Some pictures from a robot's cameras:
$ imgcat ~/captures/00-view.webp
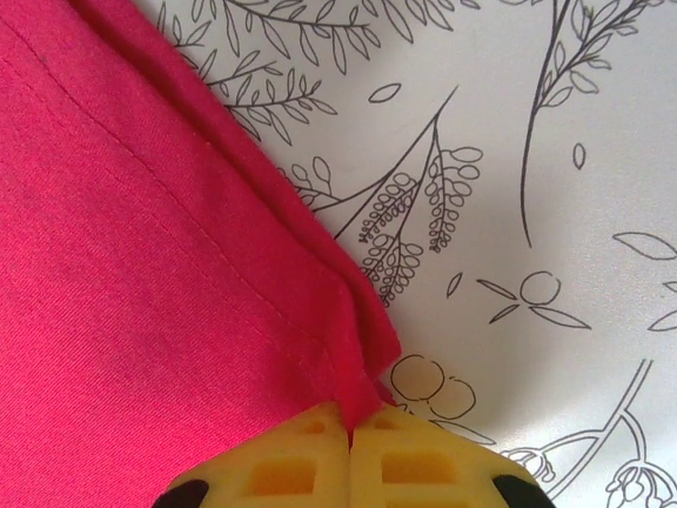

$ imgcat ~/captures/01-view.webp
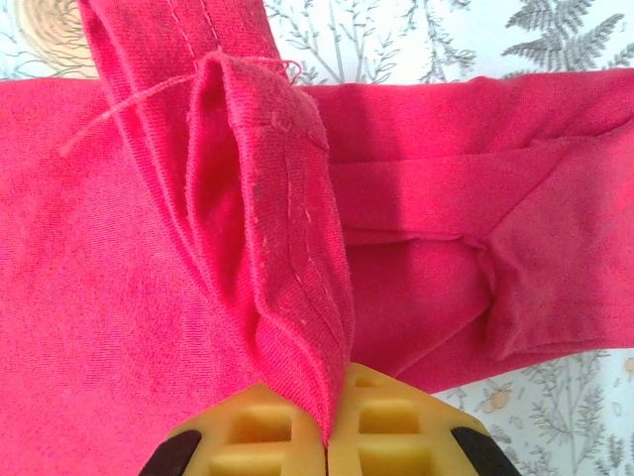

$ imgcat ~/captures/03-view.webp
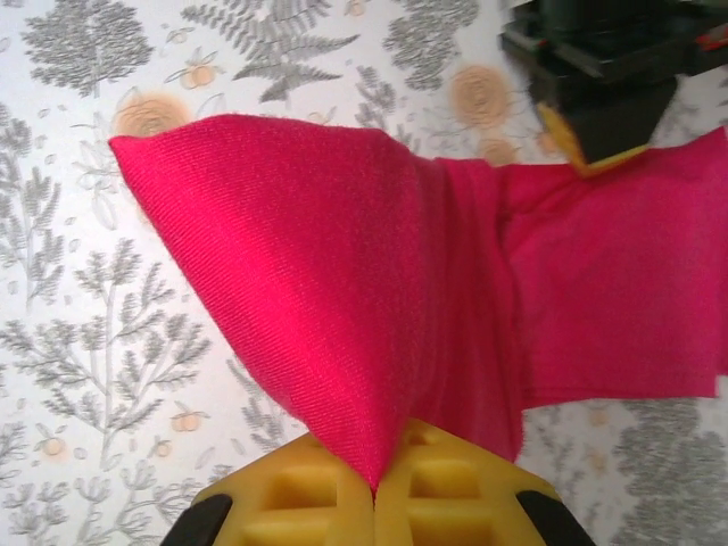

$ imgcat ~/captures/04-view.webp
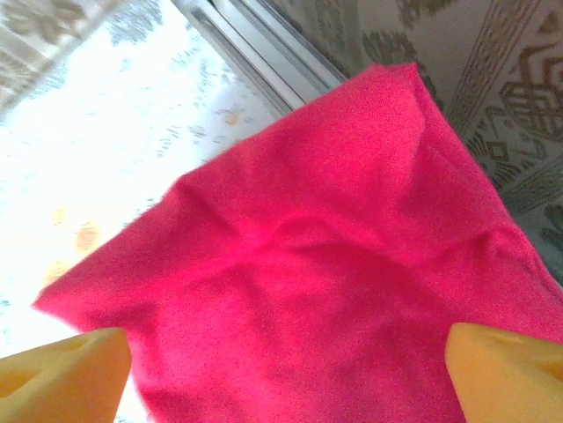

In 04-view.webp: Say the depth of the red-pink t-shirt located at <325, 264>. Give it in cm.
13.4 cm
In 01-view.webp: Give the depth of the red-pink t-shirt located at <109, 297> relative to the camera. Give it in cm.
13.2 cm
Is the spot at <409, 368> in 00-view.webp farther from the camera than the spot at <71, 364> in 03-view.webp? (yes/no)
no
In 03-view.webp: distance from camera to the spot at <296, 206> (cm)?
7.3 cm
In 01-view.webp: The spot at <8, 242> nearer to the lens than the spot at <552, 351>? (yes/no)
yes
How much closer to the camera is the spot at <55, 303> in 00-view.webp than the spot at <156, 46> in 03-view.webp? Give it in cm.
14.5 cm
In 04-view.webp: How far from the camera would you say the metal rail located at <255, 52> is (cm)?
26.6 cm
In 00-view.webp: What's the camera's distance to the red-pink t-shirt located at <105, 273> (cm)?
9.6 cm
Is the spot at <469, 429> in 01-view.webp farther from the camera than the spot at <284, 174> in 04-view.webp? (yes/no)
no
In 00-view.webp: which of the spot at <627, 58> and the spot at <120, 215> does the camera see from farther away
the spot at <120, 215>
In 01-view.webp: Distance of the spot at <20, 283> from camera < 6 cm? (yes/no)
no
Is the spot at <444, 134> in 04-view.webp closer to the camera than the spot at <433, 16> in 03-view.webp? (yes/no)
yes
